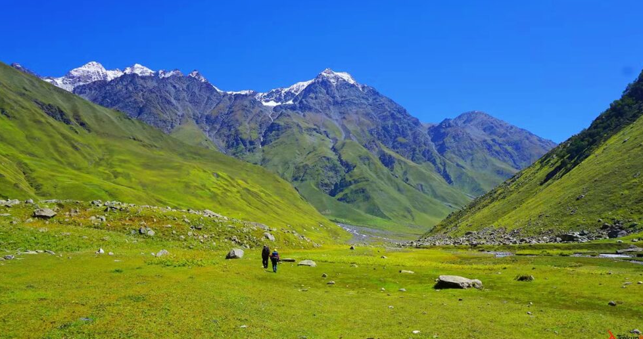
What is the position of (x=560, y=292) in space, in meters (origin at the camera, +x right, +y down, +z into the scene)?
(20.62, 10.60, 31.68)

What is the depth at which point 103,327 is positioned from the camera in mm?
17923

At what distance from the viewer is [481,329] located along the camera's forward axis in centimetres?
2029

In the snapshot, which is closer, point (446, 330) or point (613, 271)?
point (446, 330)

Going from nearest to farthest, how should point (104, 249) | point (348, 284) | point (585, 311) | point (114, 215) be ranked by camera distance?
1. point (585, 311)
2. point (348, 284)
3. point (104, 249)
4. point (114, 215)

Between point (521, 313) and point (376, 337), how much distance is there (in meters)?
11.8

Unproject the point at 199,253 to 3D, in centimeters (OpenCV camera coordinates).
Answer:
(-1590, 1097, 4833)

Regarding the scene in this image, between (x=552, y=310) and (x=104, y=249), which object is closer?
(x=552, y=310)

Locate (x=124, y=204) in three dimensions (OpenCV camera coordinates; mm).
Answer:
(-34259, 6173, 64645)

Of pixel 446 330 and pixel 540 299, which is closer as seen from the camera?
pixel 446 330

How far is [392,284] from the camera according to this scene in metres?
36.9

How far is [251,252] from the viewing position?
188ft

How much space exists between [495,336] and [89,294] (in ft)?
78.9

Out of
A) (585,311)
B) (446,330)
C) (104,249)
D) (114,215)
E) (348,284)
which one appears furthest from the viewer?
(114,215)

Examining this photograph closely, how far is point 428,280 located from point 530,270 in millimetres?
17669

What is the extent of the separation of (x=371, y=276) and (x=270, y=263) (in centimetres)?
1337

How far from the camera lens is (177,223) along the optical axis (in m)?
60.9

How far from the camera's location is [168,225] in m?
59.7

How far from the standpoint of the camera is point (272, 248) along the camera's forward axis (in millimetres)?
68369

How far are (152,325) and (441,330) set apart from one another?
50.0ft

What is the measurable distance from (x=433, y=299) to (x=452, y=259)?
50850mm

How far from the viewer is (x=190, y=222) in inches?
2485

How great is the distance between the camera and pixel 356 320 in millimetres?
22488
